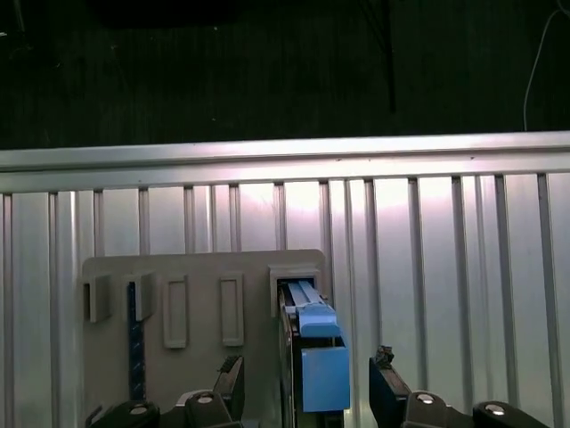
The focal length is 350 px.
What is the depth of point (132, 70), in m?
1.12
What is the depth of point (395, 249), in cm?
31.1
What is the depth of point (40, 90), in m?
1.12
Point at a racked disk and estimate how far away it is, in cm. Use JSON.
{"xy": [322, 375], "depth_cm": 14.9}
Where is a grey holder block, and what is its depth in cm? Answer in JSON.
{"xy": [179, 295], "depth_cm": 28.9}
